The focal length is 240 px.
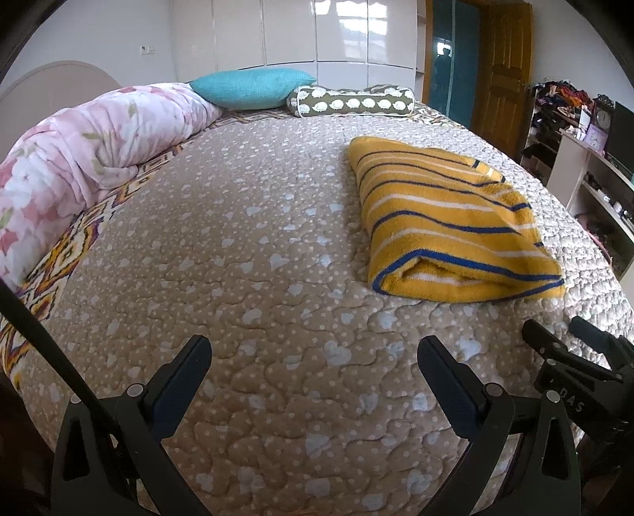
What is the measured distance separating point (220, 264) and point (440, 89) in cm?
334.9

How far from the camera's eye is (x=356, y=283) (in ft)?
0.63

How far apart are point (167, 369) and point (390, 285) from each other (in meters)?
0.14

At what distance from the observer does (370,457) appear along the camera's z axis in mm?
101

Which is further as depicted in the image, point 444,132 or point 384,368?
point 444,132

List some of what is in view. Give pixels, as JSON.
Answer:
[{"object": "pink duvet", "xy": [99, 143]}]

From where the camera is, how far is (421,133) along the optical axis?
1.714 ft

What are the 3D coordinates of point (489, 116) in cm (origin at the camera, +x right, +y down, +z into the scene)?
(205.9, -177.5, 191.8)

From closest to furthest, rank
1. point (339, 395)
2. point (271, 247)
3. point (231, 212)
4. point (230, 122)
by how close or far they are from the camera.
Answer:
1. point (339, 395)
2. point (271, 247)
3. point (231, 212)
4. point (230, 122)

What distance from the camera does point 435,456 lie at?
3.74 inches

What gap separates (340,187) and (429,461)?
0.989 ft

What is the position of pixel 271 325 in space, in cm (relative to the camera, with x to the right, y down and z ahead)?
(-3.1, 4.1, 16.6)

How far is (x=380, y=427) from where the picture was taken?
113mm

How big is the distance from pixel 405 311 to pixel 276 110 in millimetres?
974

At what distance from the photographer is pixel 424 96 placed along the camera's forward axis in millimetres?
2170

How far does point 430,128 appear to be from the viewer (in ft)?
1.91

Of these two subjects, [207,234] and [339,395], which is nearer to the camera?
[339,395]

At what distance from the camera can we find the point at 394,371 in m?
0.14
